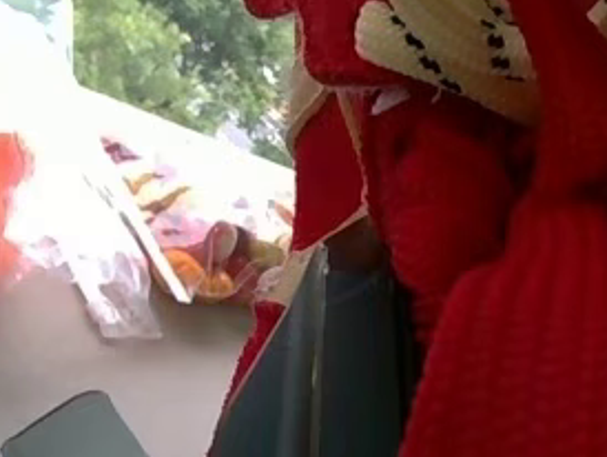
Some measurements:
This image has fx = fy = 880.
Q: depth of the spot at pixel (404, 336)
(Unit: inches) Just the number.
A: 2.8
Q: Which one is deeper in the image, the spot at pixel (262, 413) or the spot at pixel (215, 251)?
A: spot at pixel (215, 251)
Q: Which is closer: the spot at pixel (38, 429), the spot at pixel (335, 344)?
A: spot at pixel (335, 344)
Q: Please compute the straight-line distance between the spot at pixel (262, 413) and the spot at pixel (335, 344). (Unit: inches) Just the number.
A: 0.3
Q: In three-dimensional space, how far apart are the spot at pixel (404, 336) and the spot at pixel (215, 251)? (Unit: inches) Just the number.
A: 20.8
Q: What is the depth value of the spot at pixel (286, 356)? (Unit: inches) Just the number.
A: 2.8
